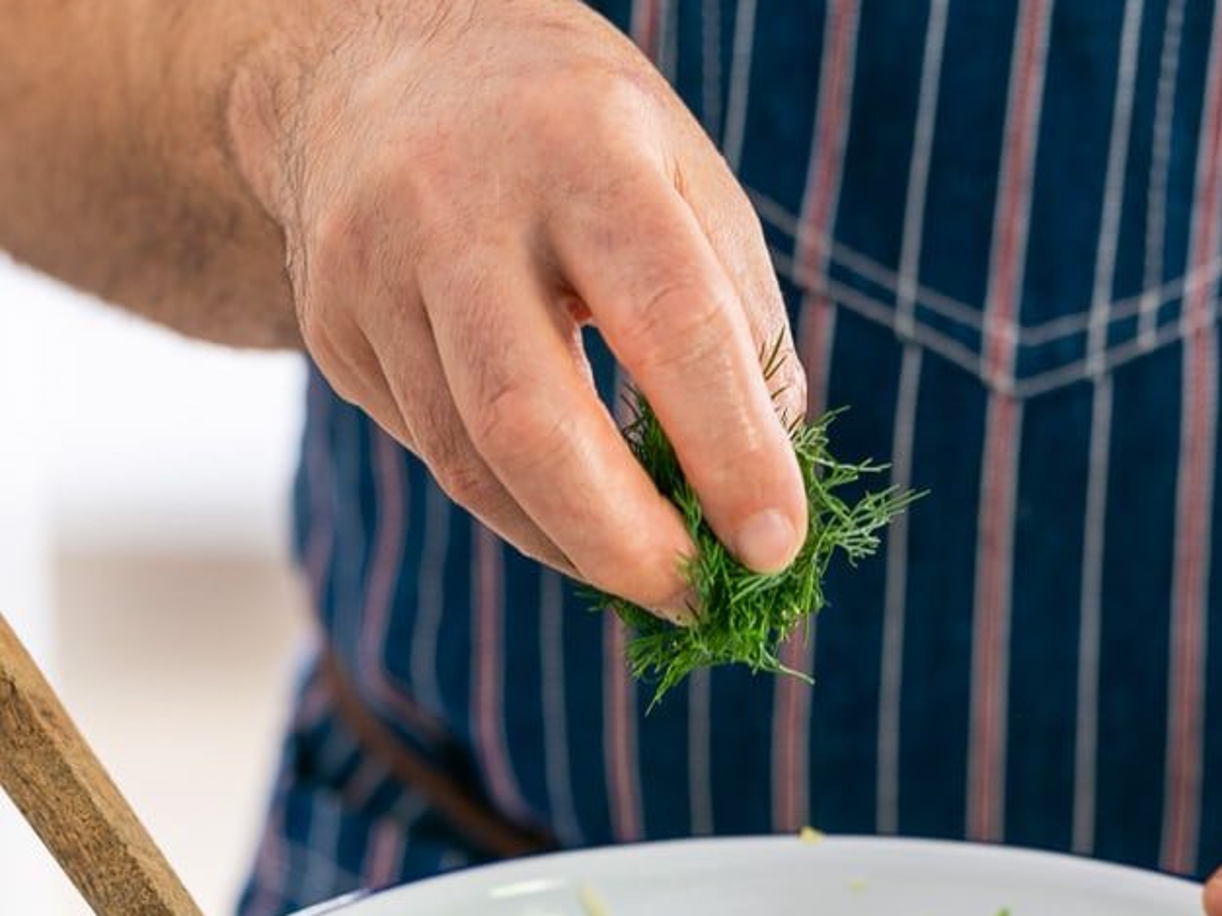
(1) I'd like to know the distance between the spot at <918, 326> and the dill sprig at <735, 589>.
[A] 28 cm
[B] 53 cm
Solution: [A] 28 cm
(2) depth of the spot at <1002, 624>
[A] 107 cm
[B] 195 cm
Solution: [A] 107 cm
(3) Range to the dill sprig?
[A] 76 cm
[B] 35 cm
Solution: [A] 76 cm
